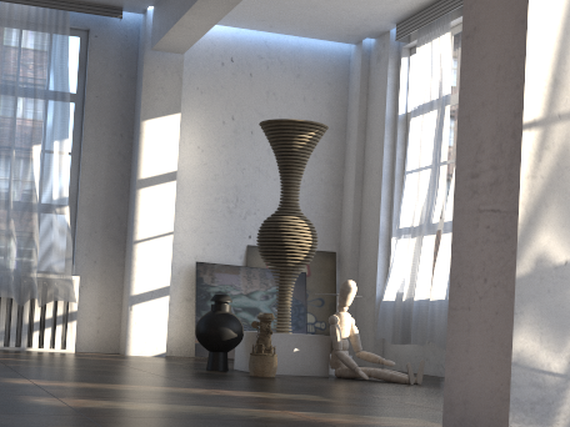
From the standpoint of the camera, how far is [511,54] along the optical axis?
15.2 ft

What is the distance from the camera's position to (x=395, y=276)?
1208 cm

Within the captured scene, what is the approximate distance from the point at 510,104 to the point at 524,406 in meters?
1.24

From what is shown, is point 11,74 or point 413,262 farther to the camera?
point 11,74

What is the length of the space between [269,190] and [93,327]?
106 inches

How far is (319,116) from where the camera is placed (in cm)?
1381

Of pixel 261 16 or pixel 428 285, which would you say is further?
pixel 261 16

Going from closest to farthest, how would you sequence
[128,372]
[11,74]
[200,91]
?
[128,372], [11,74], [200,91]

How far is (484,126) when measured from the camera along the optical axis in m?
4.78

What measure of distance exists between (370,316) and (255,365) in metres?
4.00

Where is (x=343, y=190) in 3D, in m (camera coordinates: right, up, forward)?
(0.72, 0.28, 13.84)

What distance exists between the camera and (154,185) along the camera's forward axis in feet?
41.6

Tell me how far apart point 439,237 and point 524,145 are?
24.8 ft

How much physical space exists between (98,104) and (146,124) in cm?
68

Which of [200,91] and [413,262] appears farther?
[200,91]

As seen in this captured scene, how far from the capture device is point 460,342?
4.80 m

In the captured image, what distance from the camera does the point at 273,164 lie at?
13564mm

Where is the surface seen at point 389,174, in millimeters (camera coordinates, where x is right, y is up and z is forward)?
(1221, 457, 13005)

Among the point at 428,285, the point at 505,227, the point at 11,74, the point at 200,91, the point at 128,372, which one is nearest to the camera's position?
the point at 505,227

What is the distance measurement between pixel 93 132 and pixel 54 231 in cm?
141

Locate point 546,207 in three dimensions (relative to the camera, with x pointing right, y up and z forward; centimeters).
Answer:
(106, 2, 449)

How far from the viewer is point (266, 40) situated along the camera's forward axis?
13.7 metres

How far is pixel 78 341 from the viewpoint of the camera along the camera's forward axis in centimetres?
1264
